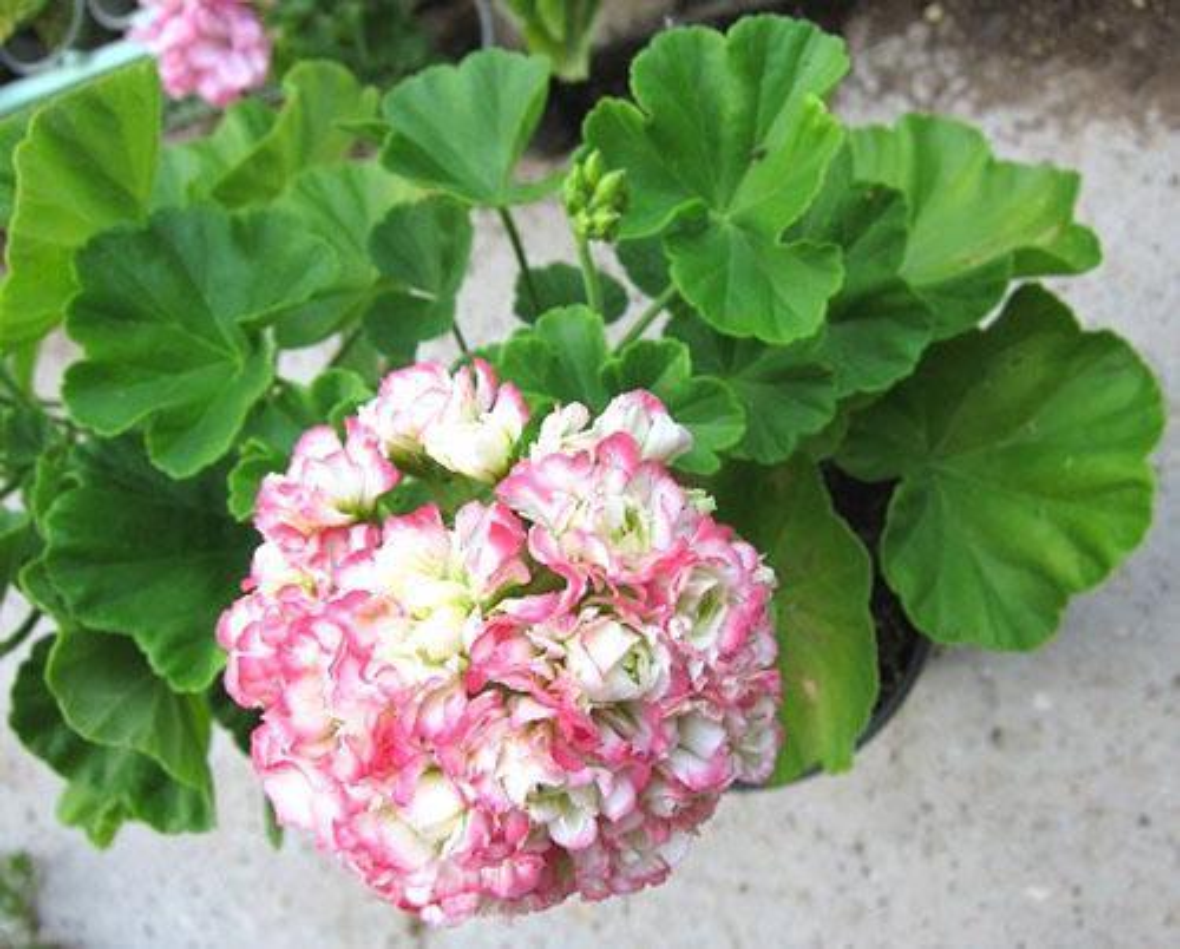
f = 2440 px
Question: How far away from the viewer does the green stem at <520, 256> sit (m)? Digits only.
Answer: 0.532

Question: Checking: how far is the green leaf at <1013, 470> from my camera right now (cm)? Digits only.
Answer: 54.6

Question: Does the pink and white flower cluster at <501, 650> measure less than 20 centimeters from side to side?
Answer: yep

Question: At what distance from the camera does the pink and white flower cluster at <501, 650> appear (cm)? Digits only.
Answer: 41.3

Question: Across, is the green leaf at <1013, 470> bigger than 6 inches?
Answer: nope

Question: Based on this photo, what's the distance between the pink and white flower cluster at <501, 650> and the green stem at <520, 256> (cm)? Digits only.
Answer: 14.2

